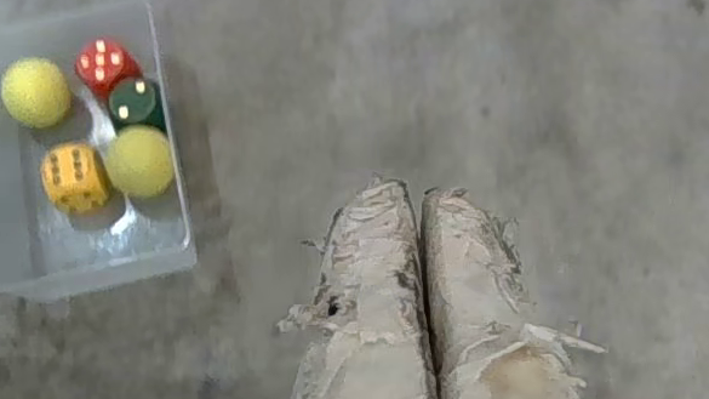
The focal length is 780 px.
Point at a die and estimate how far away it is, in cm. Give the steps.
Location: (73, 175)
Edges: (61, 144), (85, 212)
Size in pixels = sqrt((85 - 61)^2 + (212 - 144)^2) = 72 px
True size: about 6.5 cm
Distance from the camera = focal length * true size / size in pixels = 780 * 6.5 / 72 = 70.4 cm
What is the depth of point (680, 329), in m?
0.701
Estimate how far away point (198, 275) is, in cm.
73.8
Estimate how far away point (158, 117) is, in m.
0.744
